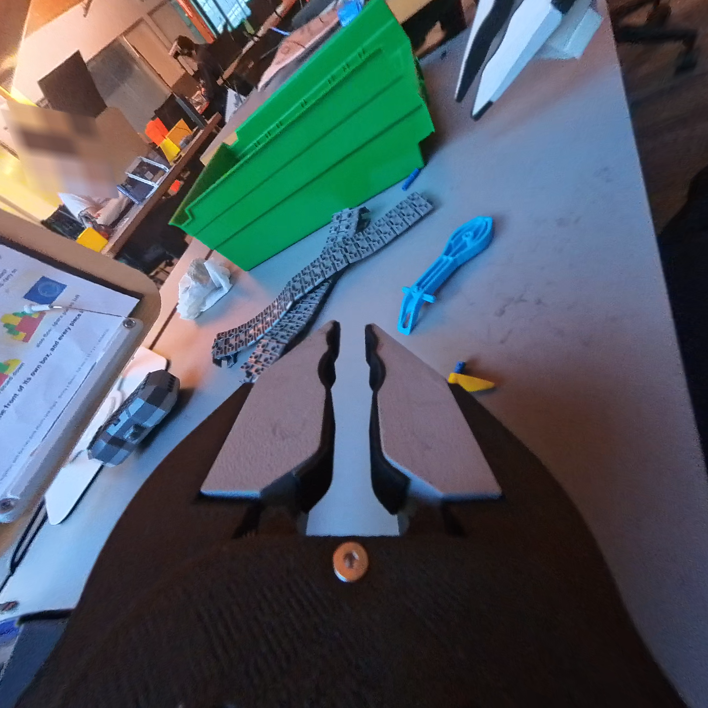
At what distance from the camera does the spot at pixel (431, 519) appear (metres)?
0.059

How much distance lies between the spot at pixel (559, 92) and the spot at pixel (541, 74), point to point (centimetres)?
4.6

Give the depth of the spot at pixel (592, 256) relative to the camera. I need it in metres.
0.159

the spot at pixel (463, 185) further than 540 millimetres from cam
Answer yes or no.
No

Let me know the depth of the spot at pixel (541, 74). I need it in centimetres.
26.4

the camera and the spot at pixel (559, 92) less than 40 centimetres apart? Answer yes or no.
Yes

